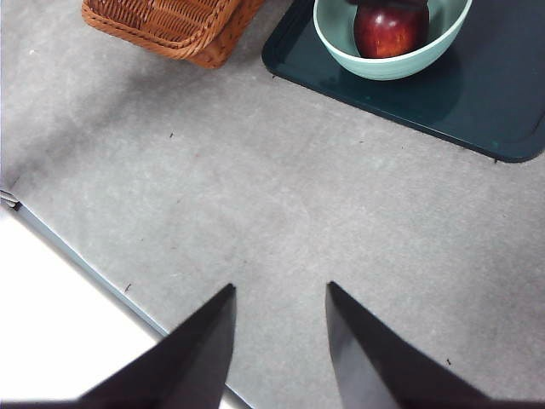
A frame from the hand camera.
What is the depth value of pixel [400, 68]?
28.9 centimetres
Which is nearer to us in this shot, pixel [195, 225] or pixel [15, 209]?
pixel [195, 225]
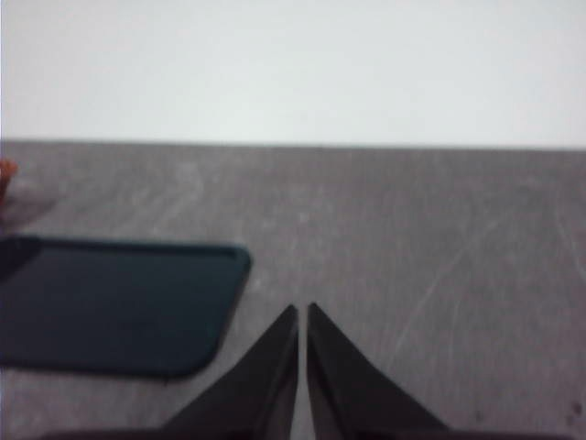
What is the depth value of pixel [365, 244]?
42.6 centimetres
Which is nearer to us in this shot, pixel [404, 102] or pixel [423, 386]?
pixel [423, 386]
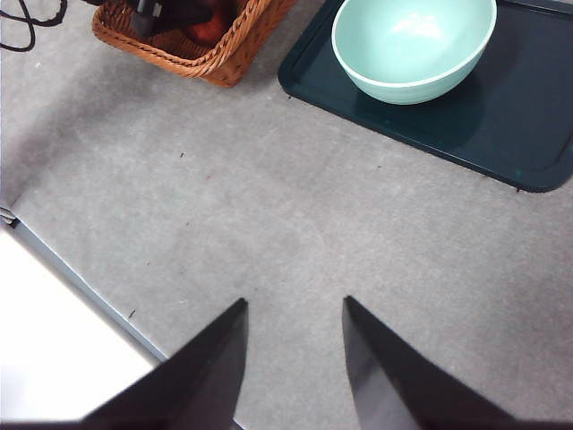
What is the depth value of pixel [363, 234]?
32.0 centimetres
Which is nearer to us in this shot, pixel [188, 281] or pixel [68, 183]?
pixel [188, 281]
